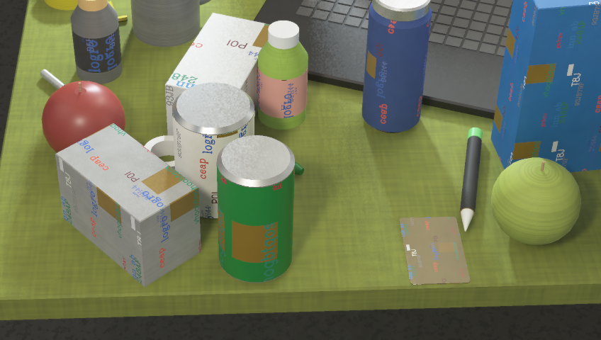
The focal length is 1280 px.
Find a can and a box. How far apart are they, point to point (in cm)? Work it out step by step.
Can: pixel (255, 208), depth ≈ 107.2 cm
Box: pixel (130, 203), depth ≈ 109.3 cm
Offset across the image ≈ 10.8 cm
Depth offset = 109.3 − 107.2 = 2.1 cm
Total distance = √(offset across the image² + depth offset²) = √(10.8² + 2.1²) = 11.0 cm
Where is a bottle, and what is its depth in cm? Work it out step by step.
Location: (282, 78)
Edge pixels: (283, 20), (283, 129)
Size in the image = 129 − 20 = 109 px
Actual size ≈ 11.3 cm
Depth = focal length × actual size ÷ size in the image = 1280 × 11.3 ÷ 109 = 132.7 cm
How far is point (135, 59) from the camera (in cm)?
138.3
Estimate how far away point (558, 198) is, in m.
1.134
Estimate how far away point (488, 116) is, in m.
1.318
